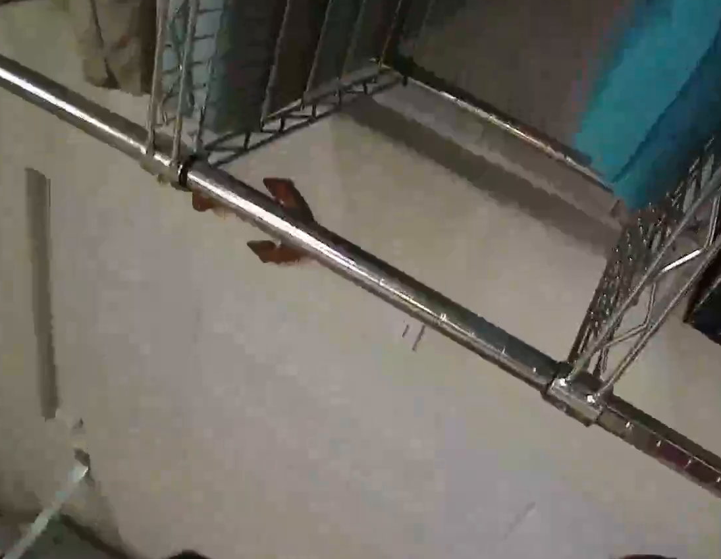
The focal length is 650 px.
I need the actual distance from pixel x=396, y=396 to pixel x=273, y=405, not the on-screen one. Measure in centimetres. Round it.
32
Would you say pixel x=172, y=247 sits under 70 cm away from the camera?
No
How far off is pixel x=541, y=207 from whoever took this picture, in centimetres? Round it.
93
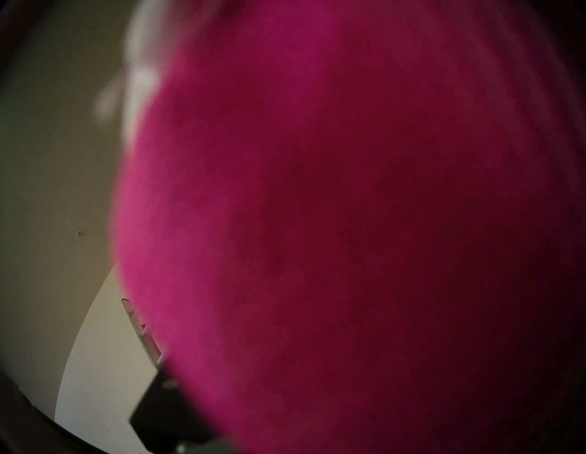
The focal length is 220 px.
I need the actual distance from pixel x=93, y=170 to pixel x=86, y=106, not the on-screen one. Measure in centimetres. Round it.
51
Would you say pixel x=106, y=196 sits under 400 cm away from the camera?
Yes
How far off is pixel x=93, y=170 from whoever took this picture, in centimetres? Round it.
154
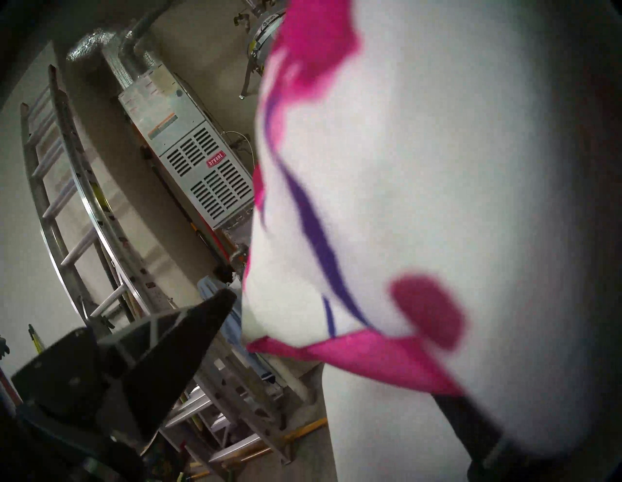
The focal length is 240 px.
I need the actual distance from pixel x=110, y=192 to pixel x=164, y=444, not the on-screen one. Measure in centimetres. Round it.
150
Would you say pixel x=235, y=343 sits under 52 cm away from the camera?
No
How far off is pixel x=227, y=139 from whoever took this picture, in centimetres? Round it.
131
